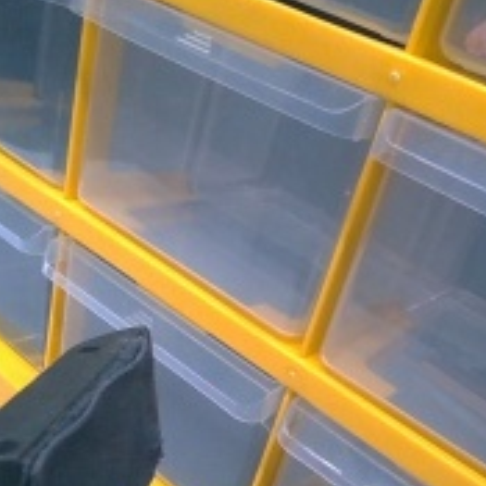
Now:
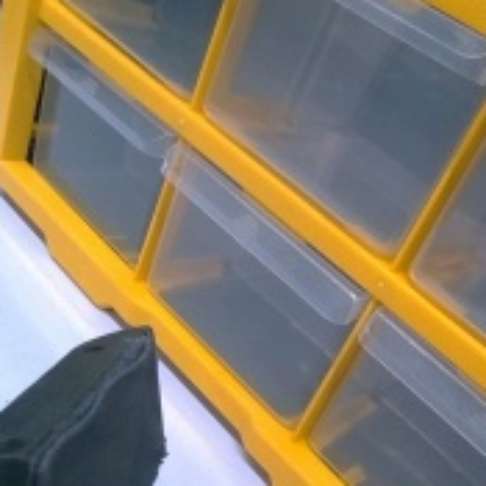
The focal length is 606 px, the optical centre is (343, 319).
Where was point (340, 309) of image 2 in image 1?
[253, 406]
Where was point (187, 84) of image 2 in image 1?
[61, 169]
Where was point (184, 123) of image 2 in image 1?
[60, 214]
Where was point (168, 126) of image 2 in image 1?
[45, 219]
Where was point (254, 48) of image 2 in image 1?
[117, 124]
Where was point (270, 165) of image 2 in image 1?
[157, 250]
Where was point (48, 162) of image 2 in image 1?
out of view
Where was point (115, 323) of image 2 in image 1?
hidden
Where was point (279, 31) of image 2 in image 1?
[139, 103]
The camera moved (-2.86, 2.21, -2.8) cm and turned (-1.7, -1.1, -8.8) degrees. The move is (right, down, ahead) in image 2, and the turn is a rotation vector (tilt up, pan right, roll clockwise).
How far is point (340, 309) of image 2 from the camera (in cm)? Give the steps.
Match in image 1: (253, 406)
Lens distortion: small
Without the rotation = (253, 406) rotated by (1.7, 1.1, 8.8) degrees = (254, 374)
Shift in x = 254 - 340 = -86 px
Pixels from centre = 254 - 343 = -89 px
Depth = (focal length * move right - pixels from centre * move ahead) / shift = (606 * (-2.86) - (-89) * (-2.8)) / (-86) = (-1733.16 - 249.2) / (-86) = -1982.36 / (-86) = 23.1 cm
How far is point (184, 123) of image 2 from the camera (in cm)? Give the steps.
Match in image 1: (60, 214)
Lens distortion: small
Without the rotation = (60, 214) rotated by (1.7, 1.1, 8.8) degrees = (93, 155)
Shift in x = 93 - 184 = -91 px
Pixels from centre = 93 - 343 = -250 px
Depth = (focal length * move right - pixels from centre * move ahead) / shift = (606 * (-2.86) - (-250) * (-2.8)) / (-91) = (-1733.16 - 700) / (-91) = -2433.16 / (-91) = 26.7 cm
